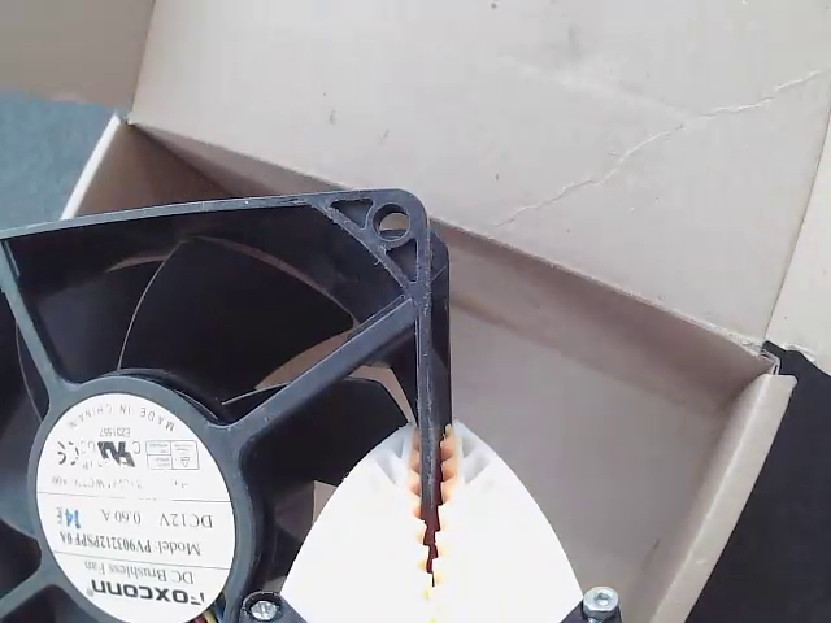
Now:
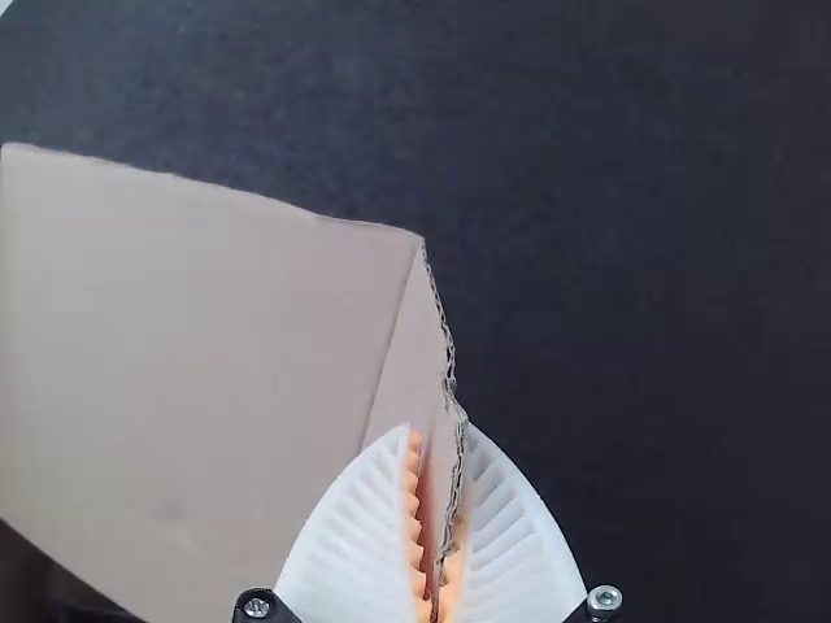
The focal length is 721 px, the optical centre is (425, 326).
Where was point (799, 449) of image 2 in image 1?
out of view
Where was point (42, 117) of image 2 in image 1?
out of view
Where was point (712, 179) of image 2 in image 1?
out of view
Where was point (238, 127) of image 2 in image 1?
out of view
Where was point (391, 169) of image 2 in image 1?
out of view
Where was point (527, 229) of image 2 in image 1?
out of view
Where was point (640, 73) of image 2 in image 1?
out of view
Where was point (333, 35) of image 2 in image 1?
out of view
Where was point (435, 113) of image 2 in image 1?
out of view
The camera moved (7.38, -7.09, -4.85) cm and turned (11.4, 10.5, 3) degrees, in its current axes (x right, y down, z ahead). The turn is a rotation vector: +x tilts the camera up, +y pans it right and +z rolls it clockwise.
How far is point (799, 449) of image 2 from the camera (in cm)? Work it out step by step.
Same point in image 1: out of view, so can't triangulate
Estimated depth ≈ 25.8 cm
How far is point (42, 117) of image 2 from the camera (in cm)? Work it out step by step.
Same point in image 1: out of view, so can't triangulate
Estimated depth ≈ 42.6 cm
